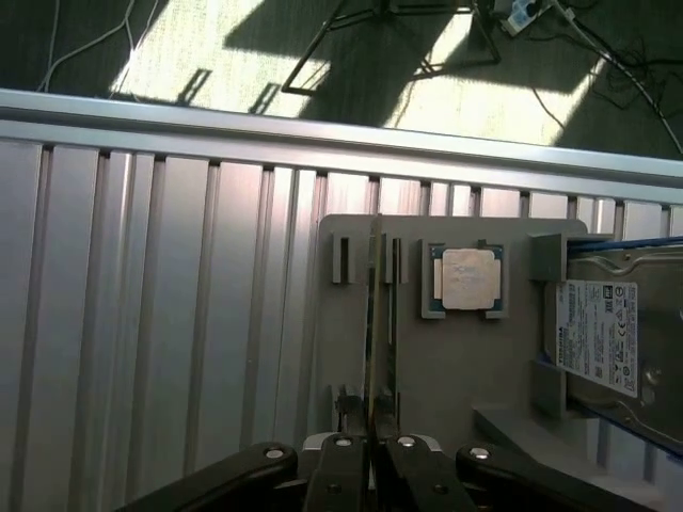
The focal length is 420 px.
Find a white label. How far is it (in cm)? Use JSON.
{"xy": [596, 344], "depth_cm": 25.4}
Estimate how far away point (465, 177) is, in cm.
32.6
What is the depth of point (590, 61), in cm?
122.9
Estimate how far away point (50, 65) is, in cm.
111.2
